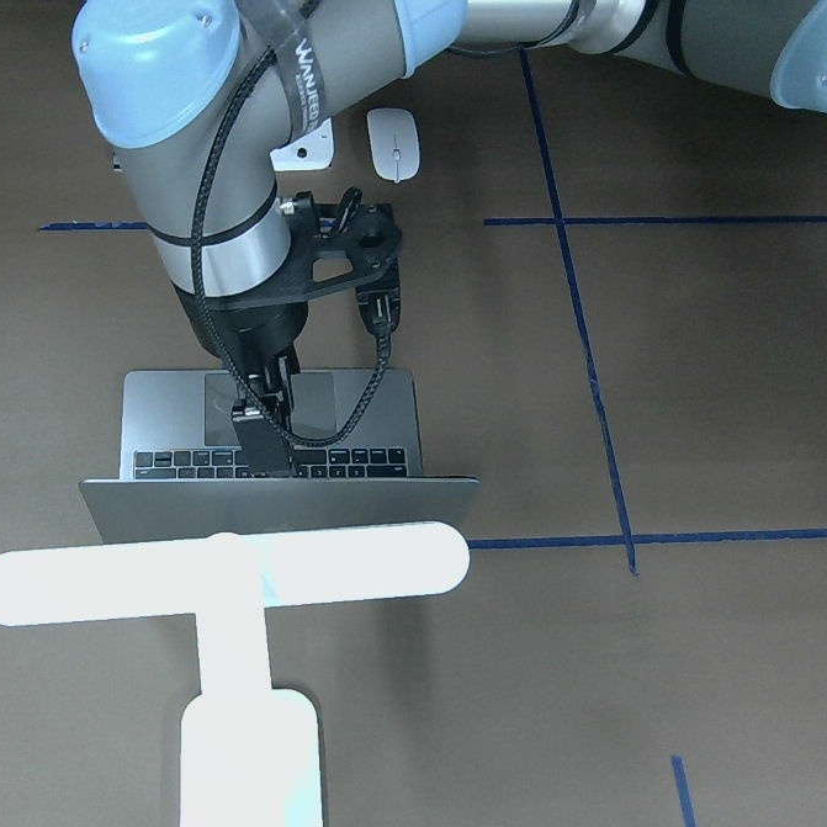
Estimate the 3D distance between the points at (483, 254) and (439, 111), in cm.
22.1
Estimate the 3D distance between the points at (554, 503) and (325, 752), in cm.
34.3
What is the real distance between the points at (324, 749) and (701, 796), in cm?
34.0
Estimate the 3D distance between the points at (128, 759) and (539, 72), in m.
0.98
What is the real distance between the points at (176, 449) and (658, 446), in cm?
50.9
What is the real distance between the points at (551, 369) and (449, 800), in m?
0.47
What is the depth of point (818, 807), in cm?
76.3
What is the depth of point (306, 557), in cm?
48.1
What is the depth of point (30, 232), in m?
0.98
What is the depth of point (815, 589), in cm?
84.7
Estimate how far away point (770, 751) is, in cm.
78.1
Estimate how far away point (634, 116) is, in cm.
108.9
